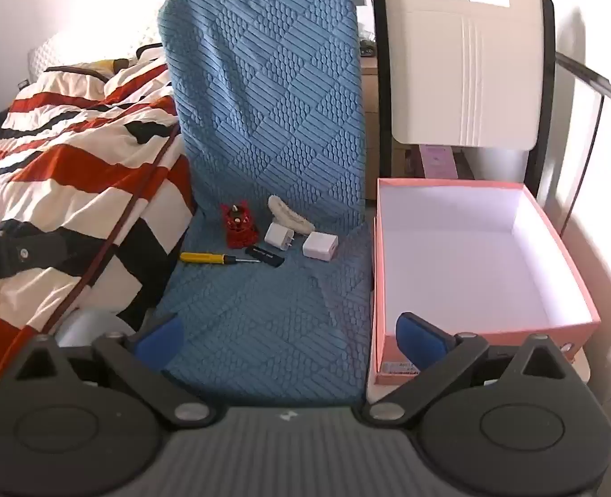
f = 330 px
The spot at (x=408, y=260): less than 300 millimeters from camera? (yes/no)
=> no
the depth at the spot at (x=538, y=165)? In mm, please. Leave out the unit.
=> 512
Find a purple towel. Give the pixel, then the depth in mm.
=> can't see any purple towel
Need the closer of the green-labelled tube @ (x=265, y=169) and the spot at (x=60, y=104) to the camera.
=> green-labelled tube not visible
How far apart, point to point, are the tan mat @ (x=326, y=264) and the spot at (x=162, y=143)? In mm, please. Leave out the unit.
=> not in the image
